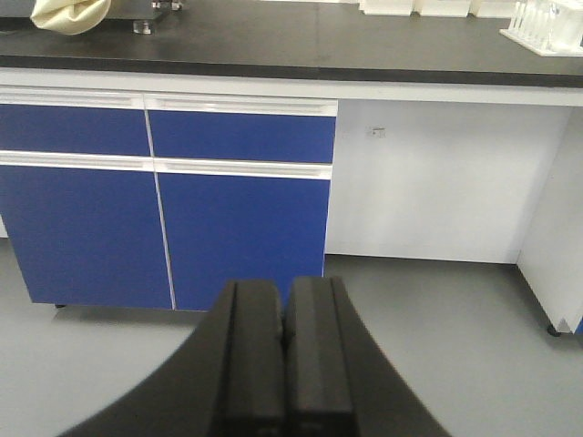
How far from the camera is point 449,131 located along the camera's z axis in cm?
125.0

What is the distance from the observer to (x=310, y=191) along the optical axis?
983 mm

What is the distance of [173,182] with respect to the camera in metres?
0.988

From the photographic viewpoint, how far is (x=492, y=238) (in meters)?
1.422

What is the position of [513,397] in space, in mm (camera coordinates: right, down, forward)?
(552, 474, 1082)

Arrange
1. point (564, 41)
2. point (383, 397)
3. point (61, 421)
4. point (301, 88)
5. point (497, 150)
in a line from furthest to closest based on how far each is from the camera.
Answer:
point (497, 150) > point (61, 421) > point (564, 41) > point (301, 88) > point (383, 397)

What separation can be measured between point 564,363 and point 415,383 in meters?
0.407

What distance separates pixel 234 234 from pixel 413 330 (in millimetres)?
585

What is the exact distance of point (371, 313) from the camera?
4.248ft

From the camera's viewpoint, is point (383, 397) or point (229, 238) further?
point (229, 238)

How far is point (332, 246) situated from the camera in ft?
4.844

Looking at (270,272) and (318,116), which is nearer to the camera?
(318,116)

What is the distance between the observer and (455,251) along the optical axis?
1456 mm

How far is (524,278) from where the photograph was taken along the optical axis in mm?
1441

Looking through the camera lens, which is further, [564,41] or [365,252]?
[365,252]

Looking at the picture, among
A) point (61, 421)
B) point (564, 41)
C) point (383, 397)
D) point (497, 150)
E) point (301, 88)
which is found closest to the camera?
point (383, 397)

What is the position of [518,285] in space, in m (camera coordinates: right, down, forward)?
(0.738, 0.270, 1.415)

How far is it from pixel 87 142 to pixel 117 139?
0.208 ft

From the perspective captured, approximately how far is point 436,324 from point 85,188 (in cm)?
98.9

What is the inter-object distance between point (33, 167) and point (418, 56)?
0.844m

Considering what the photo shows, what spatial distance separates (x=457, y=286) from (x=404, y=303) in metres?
0.199

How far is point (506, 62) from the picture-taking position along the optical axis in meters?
0.864

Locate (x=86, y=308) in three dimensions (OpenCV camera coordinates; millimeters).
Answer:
(-556, 308, 1277)
